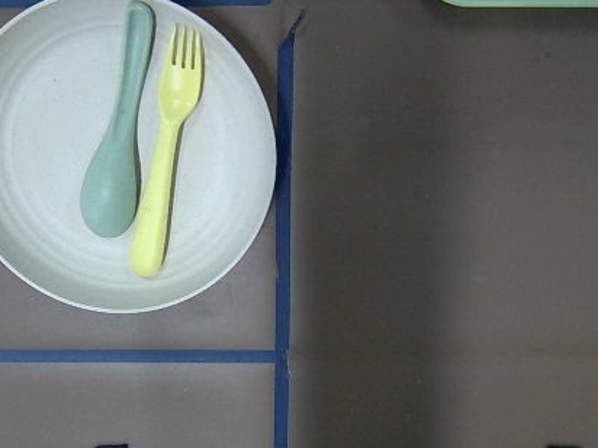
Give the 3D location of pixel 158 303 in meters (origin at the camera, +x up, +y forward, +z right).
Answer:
(-0.055, 0.463, -0.096)

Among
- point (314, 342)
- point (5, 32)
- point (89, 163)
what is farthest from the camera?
point (314, 342)

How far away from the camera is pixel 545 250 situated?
18.29 inches

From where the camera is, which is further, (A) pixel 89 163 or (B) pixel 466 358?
(B) pixel 466 358

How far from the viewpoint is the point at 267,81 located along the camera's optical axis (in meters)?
0.44

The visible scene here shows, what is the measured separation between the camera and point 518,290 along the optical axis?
0.47 meters

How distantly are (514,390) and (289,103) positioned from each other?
0.26m

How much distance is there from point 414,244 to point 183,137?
17.1 cm

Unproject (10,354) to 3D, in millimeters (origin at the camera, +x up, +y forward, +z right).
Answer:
(-96, 489, -212)

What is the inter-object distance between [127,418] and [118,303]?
0.10 metres

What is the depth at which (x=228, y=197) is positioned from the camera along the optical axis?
0.45 meters

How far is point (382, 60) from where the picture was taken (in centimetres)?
43.2

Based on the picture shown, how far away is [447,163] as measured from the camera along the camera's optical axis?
0.45 m

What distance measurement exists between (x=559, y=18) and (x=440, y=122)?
0.306 feet

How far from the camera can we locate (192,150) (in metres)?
0.45

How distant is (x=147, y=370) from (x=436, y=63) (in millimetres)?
294

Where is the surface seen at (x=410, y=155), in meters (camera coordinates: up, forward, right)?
(0.044, 0.448, 0.072)

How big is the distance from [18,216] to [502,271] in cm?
33.3

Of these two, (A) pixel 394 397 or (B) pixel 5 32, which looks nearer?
(B) pixel 5 32

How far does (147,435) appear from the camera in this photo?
50.7 centimetres

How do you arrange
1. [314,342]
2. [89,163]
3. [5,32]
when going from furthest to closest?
[314,342] → [89,163] → [5,32]

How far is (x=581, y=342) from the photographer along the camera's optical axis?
0.48 meters

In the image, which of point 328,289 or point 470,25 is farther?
point 328,289
